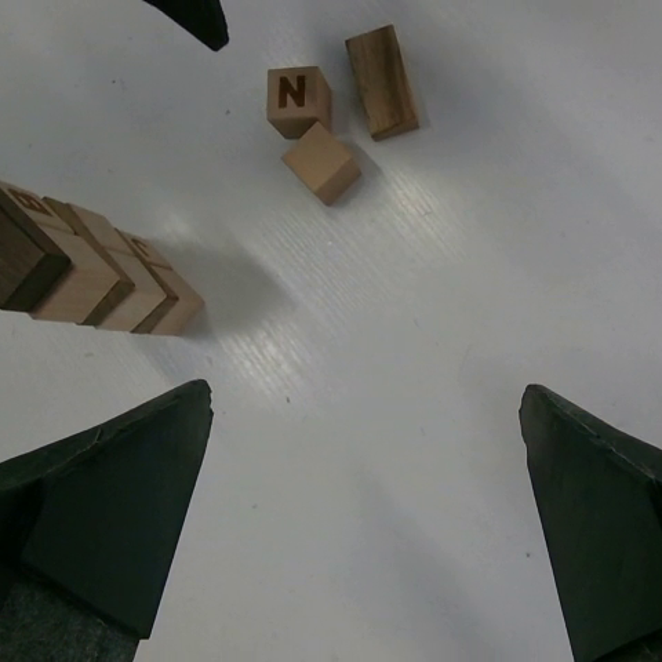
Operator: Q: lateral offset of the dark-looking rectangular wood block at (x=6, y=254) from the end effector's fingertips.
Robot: 0.143 m left
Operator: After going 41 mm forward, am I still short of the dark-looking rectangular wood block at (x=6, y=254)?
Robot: Yep
